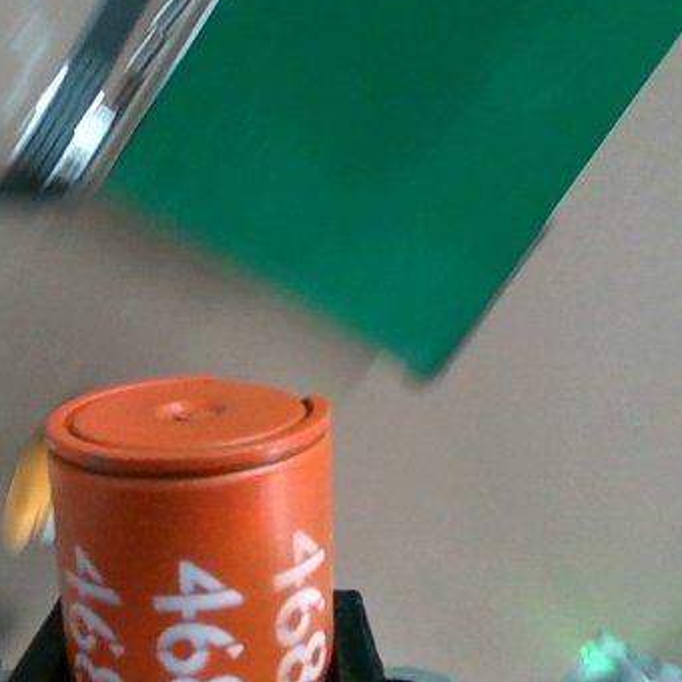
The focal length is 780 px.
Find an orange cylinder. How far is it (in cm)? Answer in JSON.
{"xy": [193, 572], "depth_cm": 10.6}
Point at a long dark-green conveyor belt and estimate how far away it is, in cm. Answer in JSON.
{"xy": [454, 71], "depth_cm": 25.9}
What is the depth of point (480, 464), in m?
0.431
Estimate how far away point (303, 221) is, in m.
0.266
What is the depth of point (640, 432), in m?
0.462
